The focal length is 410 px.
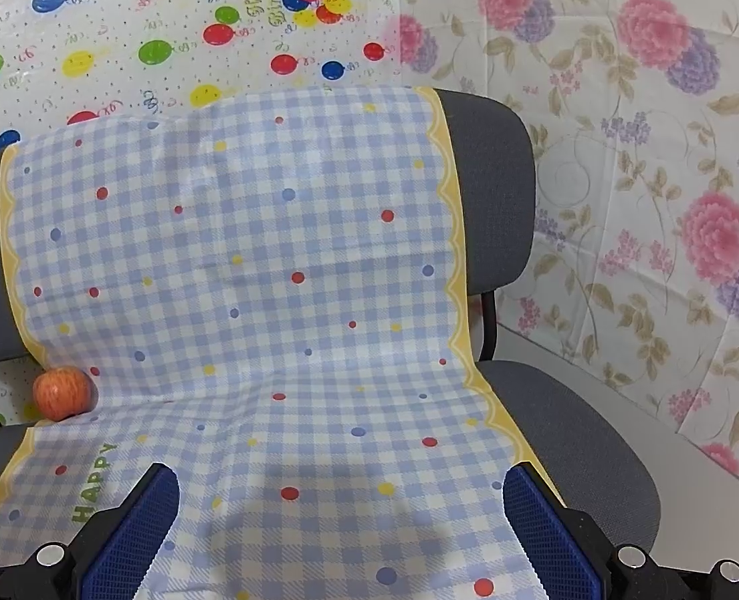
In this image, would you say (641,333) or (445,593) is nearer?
(445,593)

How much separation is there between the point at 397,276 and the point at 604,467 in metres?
0.32

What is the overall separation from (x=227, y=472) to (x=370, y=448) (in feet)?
0.45

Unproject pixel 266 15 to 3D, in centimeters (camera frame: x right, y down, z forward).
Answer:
(-16.1, -49.9, 57.1)

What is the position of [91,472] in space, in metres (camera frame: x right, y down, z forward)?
(-0.280, 0.167, 0.319)

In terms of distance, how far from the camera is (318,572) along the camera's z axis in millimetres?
245

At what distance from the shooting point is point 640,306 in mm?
490

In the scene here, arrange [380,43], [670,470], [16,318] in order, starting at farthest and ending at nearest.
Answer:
1. [380,43]
2. [670,470]
3. [16,318]

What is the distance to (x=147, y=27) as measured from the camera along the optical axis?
1.539 ft

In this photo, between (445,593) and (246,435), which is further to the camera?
(246,435)

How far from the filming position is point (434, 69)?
695 mm

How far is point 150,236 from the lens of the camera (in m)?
0.41

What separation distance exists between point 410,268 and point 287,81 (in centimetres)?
41.6

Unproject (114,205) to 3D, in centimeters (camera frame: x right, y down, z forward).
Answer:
(-28.3, -11.6, 39.4)

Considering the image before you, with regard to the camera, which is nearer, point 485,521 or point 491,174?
point 485,521

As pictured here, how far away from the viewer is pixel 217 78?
572mm

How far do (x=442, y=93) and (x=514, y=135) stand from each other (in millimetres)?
110

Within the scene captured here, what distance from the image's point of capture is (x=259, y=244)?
46.1 cm

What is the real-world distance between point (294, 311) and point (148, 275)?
0.593ft

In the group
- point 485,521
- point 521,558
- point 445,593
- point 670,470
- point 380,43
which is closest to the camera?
point 445,593

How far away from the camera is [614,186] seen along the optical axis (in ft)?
1.60

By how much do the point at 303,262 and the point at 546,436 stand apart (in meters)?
0.33

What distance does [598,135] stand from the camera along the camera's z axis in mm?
486
